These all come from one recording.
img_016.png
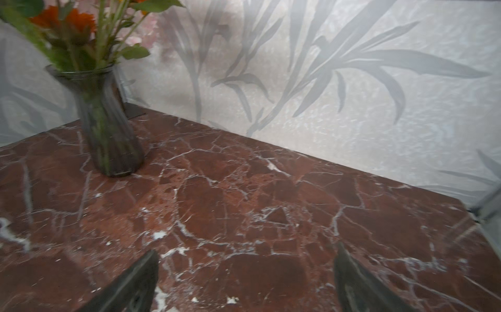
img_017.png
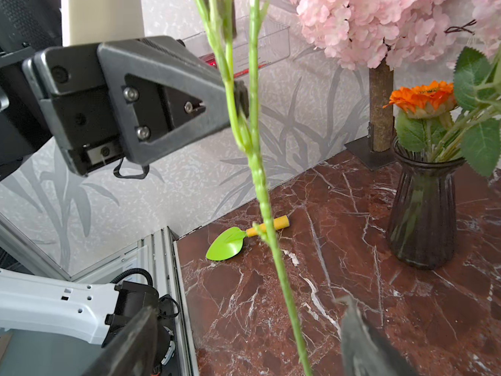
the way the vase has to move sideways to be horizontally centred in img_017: left.
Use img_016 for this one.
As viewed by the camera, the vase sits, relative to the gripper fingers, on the left.
